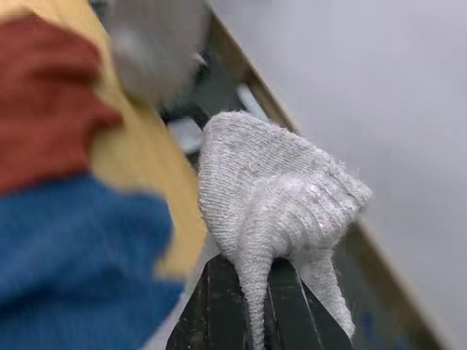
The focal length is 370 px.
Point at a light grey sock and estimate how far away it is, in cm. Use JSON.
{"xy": [157, 34], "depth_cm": 28.1}
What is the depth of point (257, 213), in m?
0.08
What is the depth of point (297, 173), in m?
0.10
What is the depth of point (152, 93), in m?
0.32
